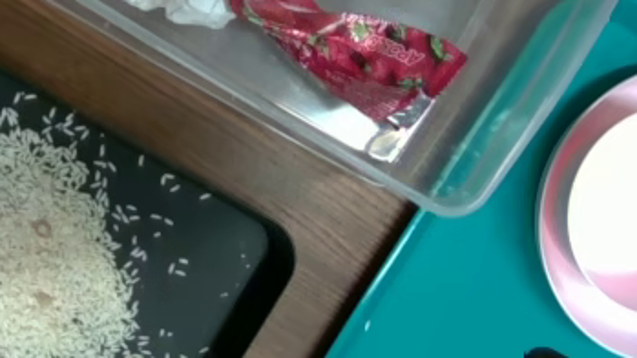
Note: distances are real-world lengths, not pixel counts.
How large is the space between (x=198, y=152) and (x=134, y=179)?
0.041m

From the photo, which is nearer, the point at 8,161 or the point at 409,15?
the point at 8,161

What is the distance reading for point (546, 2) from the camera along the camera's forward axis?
0.372m

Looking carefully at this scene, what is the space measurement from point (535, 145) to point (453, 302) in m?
0.111

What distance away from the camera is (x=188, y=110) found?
34.6 cm

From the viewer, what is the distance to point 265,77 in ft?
1.155

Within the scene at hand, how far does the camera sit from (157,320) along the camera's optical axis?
355 mm

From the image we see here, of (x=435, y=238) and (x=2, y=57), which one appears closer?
(x=2, y=57)

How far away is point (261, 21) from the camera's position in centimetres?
32.0

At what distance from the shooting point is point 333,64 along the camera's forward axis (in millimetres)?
317

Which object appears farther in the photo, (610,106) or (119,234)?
(610,106)

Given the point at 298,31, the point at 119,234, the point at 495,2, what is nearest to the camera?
the point at 298,31

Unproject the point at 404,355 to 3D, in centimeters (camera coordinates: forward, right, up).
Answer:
(38.9, 5.2, -11.1)

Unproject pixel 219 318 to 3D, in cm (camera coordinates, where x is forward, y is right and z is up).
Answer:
(36.4, -6.2, -8.6)

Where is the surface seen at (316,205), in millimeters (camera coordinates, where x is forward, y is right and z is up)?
(370, -3, -16)

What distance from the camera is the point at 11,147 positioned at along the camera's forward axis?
325 millimetres

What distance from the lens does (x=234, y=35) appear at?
0.344 metres

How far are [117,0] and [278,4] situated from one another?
93 mm

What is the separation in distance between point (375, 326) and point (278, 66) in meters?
0.172

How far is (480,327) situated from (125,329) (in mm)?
224

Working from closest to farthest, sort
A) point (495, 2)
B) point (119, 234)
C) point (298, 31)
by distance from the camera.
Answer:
point (298, 31), point (119, 234), point (495, 2)

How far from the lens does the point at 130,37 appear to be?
1.089ft

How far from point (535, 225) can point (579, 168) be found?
0.042 metres
